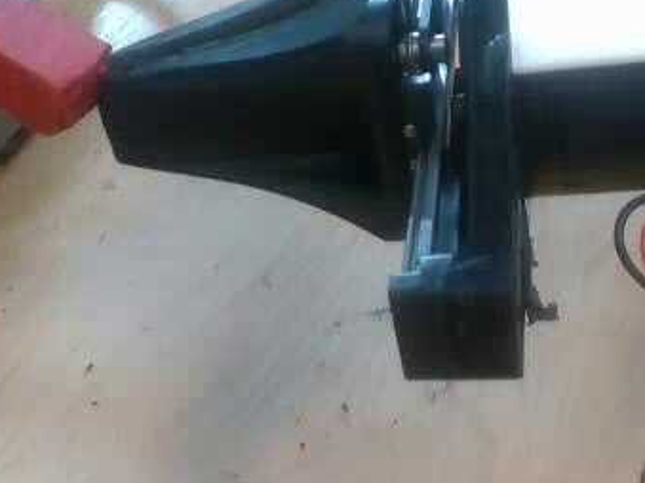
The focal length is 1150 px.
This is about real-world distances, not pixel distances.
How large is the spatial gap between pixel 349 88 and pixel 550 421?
0.212 meters

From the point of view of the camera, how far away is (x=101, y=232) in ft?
1.353

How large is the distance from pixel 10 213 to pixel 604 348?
0.719 ft

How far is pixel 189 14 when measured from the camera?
511mm

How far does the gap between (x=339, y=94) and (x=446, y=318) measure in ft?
0.197

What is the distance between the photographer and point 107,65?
247mm

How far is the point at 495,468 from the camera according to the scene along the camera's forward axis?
0.381 meters

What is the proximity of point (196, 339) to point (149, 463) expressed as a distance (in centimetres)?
5.1

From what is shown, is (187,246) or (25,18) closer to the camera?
(25,18)

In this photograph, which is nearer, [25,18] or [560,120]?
[560,120]

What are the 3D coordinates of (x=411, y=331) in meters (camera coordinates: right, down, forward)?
(0.014, 0.014, 0.185)

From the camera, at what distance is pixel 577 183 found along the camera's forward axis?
0.221 m

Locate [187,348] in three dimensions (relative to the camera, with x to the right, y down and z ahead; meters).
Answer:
(-0.045, 0.036, 0.386)

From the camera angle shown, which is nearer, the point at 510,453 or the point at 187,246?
the point at 510,453

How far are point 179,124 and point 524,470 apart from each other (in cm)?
19.5

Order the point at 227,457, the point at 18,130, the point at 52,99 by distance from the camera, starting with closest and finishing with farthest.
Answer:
the point at 52,99
the point at 227,457
the point at 18,130

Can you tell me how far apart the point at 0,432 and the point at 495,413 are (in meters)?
0.163

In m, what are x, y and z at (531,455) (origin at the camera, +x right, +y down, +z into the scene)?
(0.068, 0.070, 0.388)

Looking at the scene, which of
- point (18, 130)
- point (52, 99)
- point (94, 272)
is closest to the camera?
point (52, 99)

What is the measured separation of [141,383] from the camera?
0.372 m

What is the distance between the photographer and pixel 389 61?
21.6 cm

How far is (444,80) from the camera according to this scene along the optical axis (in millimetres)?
215

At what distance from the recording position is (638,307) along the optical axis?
0.446 metres
